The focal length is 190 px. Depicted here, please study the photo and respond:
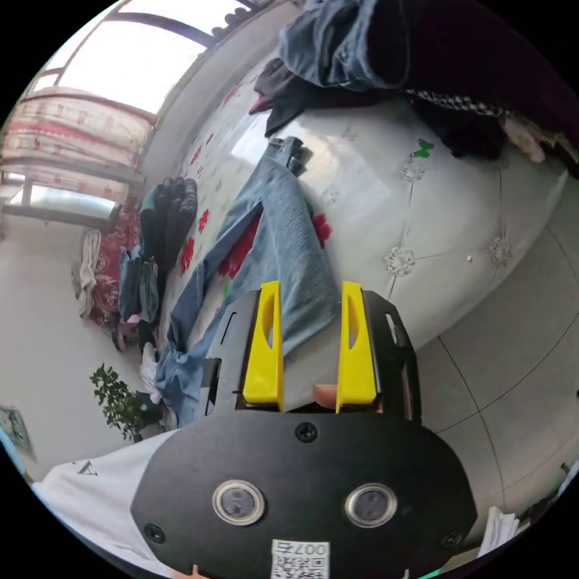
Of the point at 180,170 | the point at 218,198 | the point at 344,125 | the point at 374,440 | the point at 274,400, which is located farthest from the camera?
the point at 180,170

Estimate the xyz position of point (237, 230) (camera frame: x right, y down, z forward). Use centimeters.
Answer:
(-11.4, -12.9, 39.3)

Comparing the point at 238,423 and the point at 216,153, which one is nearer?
the point at 238,423

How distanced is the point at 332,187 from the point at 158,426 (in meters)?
1.780

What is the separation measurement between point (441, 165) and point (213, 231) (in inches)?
22.63

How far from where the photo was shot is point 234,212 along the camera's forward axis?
42.3cm

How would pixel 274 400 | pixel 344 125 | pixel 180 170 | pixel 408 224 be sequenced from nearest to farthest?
1. pixel 274 400
2. pixel 408 224
3. pixel 344 125
4. pixel 180 170

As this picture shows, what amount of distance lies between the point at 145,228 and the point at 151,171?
1327 millimetres

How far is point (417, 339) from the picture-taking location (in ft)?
0.646

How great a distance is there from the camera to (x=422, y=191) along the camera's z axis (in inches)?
7.52

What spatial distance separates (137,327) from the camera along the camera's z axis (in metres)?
1.166

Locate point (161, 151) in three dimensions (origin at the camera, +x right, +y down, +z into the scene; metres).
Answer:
(-1.186, -1.245, 1.213)

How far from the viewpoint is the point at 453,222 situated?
0.165 m

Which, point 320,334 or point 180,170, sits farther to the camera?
point 180,170

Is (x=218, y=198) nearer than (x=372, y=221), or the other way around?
(x=372, y=221)

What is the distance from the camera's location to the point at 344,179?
26.6 centimetres

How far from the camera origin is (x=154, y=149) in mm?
1169

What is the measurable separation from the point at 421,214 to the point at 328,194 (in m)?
0.150

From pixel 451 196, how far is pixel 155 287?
3.680 ft

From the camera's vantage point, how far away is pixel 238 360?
0.074 metres

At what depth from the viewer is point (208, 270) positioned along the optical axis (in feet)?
1.515

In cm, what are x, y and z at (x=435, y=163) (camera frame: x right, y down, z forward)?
(19.8, -17.4, 17.7)

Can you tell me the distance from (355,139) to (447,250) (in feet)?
0.800
